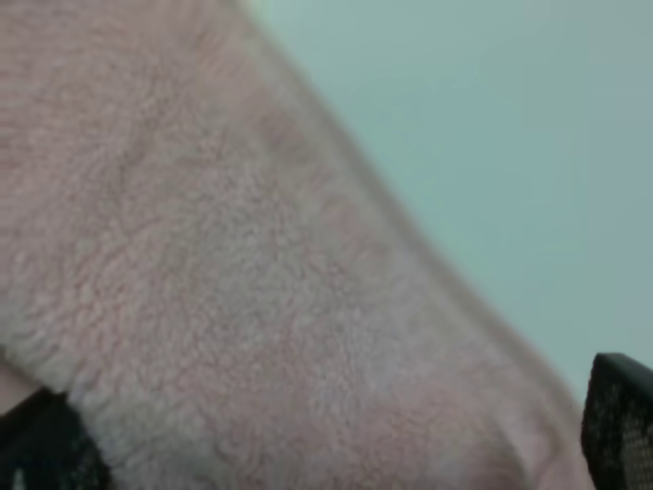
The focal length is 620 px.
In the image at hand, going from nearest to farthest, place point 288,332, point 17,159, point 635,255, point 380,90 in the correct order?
1. point 17,159
2. point 288,332
3. point 380,90
4. point 635,255

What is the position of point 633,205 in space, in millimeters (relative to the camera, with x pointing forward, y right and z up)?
(186, 90, 12)

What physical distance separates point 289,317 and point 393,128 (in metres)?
0.06

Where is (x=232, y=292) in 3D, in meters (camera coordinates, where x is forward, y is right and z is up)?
(0.119, -0.018, -0.009)

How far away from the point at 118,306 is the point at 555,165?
124 mm

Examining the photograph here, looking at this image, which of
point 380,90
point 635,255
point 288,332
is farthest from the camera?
point 635,255

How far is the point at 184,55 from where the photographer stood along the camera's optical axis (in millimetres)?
114

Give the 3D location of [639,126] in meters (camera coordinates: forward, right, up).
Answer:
(0.182, 0.090, 0.035)

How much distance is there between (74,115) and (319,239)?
5.1cm

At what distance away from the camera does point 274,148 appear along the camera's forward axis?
0.12m

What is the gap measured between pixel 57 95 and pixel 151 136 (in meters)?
0.02

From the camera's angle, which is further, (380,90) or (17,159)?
(380,90)

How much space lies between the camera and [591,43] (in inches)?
6.77

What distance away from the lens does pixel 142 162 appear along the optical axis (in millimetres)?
110

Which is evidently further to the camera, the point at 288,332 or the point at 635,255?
the point at 635,255

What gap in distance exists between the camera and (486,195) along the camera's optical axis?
0.17m

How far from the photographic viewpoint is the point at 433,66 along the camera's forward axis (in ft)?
0.52

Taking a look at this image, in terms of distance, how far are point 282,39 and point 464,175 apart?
6.0cm

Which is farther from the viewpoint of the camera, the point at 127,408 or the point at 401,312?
the point at 401,312

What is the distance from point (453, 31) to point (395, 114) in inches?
1.03

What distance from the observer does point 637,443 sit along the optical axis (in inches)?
3.75

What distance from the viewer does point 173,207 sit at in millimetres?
113

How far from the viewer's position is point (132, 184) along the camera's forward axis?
0.11 m
